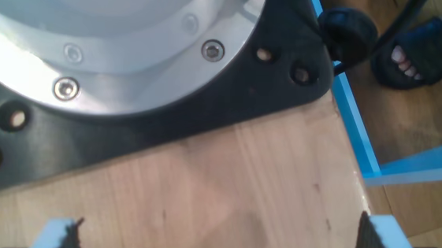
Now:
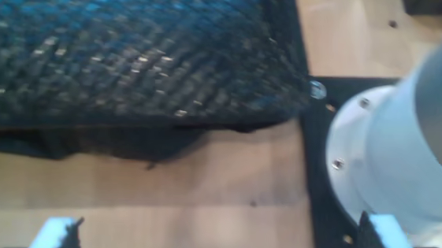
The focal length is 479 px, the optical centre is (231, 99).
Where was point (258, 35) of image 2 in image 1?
out of view
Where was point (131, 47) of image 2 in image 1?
out of view
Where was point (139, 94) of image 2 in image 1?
out of view
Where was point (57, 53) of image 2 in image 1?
out of view
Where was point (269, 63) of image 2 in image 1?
out of view
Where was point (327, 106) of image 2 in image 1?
out of view
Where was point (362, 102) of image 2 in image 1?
out of view
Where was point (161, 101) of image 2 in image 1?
out of view
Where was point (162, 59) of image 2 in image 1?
out of view
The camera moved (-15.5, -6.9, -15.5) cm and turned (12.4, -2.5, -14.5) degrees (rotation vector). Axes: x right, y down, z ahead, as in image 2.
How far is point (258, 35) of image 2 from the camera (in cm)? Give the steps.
Same point in image 1: out of view, so can't triangulate
Depth ≈ 27.8 cm
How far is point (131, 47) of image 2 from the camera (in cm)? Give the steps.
Same point in image 1: out of view, so can't triangulate
Depth ≈ 26.4 cm
